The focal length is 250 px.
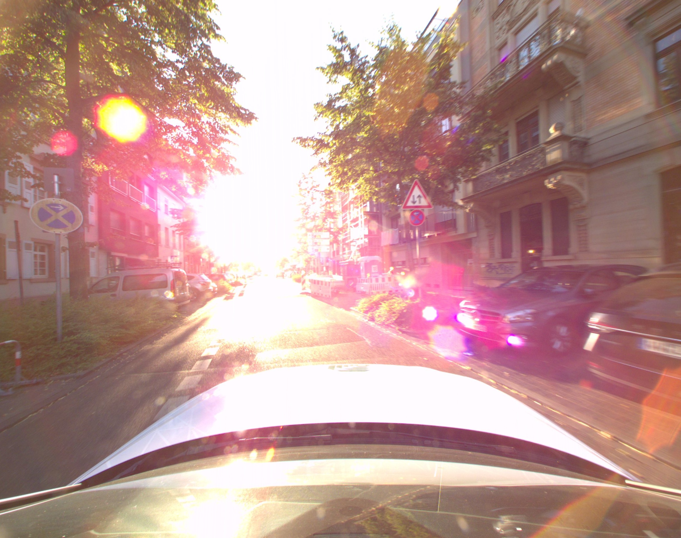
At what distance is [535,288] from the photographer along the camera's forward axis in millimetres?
5042

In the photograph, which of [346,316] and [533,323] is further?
[346,316]

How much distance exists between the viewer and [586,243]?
28.0ft

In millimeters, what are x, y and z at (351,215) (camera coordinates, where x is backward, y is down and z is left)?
(-29640, -5957, -681)

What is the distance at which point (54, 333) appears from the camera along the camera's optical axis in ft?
14.8

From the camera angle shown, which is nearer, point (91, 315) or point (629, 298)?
point (629, 298)

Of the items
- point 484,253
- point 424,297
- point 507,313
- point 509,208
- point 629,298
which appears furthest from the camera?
point 484,253

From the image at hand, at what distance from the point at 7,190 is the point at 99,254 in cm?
1226

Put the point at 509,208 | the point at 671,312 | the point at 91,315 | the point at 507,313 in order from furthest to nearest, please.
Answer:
the point at 509,208, the point at 91,315, the point at 507,313, the point at 671,312

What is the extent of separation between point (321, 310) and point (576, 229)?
940 centimetres

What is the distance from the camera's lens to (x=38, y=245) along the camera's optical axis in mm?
11827

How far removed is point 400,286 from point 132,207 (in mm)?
12752

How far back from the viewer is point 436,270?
52.6 ft

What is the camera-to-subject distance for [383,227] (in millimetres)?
22267

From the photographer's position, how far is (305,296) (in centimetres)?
1537

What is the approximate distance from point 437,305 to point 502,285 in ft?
5.53

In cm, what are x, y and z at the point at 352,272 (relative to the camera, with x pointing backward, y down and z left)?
(-1836, 32, -55)

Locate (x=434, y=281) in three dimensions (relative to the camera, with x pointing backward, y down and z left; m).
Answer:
(-16.21, 0.90, -5.70)

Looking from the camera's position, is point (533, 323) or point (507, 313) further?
point (507, 313)

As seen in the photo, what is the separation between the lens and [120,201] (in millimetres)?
8680

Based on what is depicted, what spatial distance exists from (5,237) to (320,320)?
1324cm

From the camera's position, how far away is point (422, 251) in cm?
1768

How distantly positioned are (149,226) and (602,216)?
29726 mm
